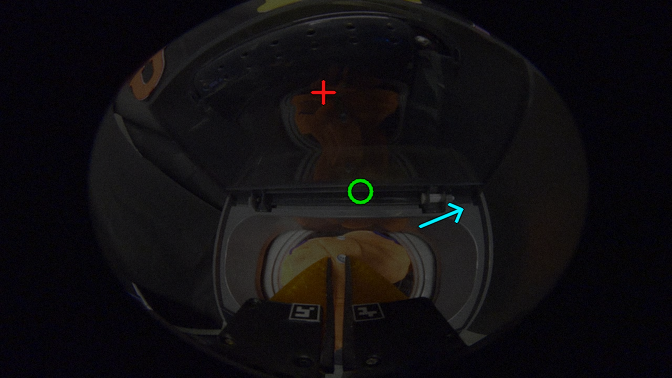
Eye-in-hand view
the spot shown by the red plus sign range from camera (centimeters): 9.7
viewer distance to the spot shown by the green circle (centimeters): 19.2
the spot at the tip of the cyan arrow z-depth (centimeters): 16.7
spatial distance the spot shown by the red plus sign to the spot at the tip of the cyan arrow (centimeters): 20.3
